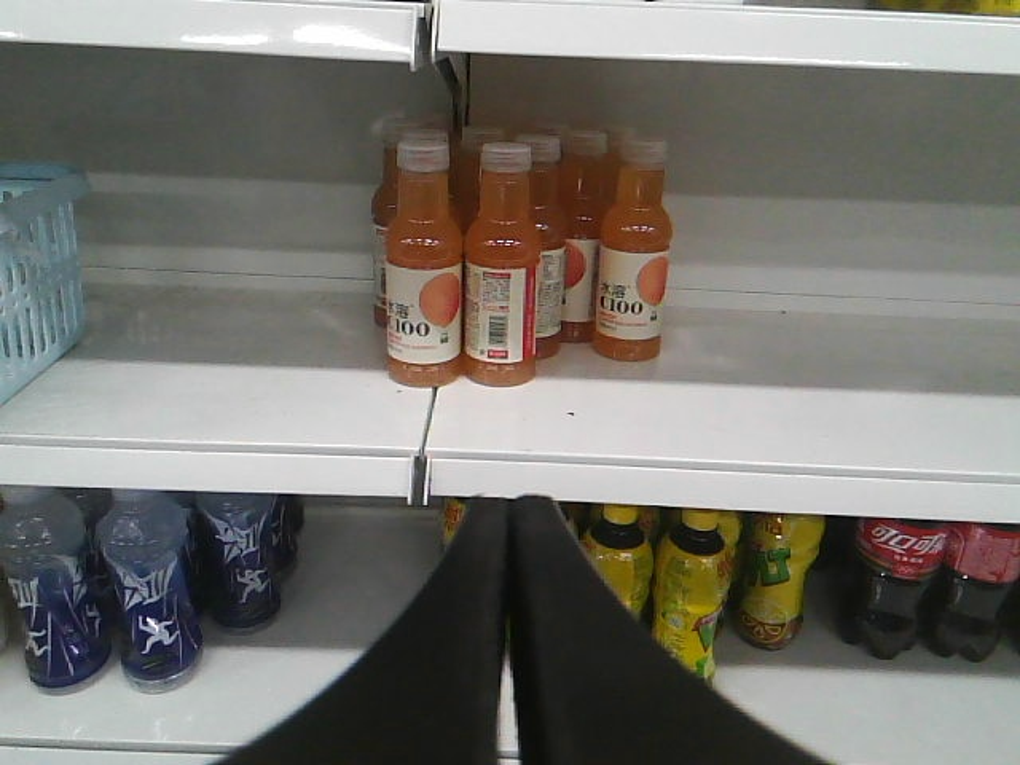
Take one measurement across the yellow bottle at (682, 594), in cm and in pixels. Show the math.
Actual size ~ 6.1 cm
Endpoints: (656, 593), (726, 596)
Size in pixels = sqrt((726 - 656)**2 + (596 - 593)**2) = 70 px
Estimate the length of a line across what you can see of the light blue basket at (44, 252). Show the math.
Actual size ~ 17.4 cm
Endpoints: (44, 166), (44, 368)
Size in pixels = 368 - 166 = 202 px
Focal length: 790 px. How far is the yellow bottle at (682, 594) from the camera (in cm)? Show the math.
Depth = focal length * actual size / size in pixels = 790 * 6.1 / 70 = 68.8 cm
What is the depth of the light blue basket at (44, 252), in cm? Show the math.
Depth = focal length * actual size / size in pixels = 790 * 17.4 / 202 = 68.0 cm
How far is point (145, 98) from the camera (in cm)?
80.1
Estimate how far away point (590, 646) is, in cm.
7.7
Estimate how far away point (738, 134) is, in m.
0.81
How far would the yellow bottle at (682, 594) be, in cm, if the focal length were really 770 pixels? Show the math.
Depth = focal length * actual size / size in pixels = 770 * 6.1 / 70 = 67.1 cm
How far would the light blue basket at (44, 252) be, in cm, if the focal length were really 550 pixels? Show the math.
Depth = focal length * actual size / size in pixels = 550 * 17.4 / 202 = 47.4 cm
